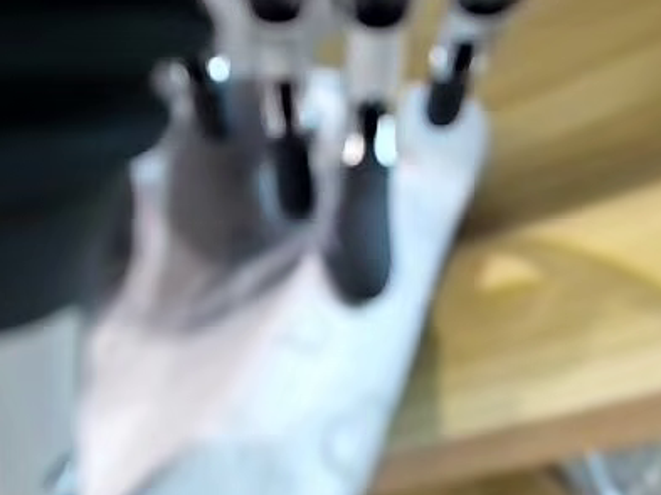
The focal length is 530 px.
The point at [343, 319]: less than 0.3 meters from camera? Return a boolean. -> True
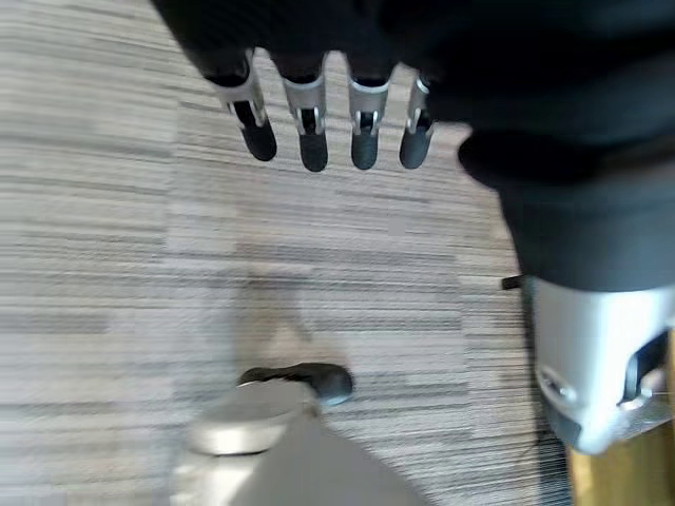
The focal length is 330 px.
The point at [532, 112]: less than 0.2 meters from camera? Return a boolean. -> True
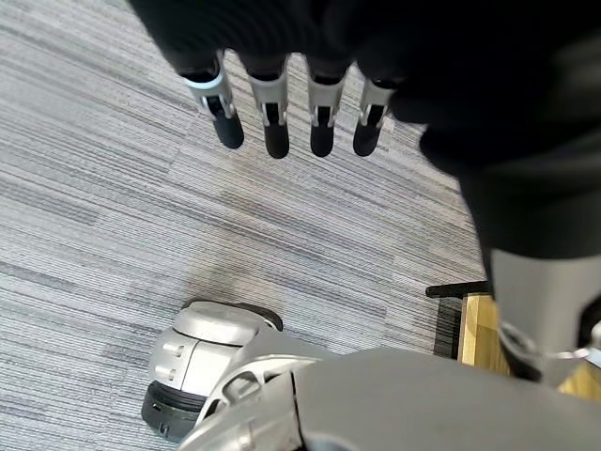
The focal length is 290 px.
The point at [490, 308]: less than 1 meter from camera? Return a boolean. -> True
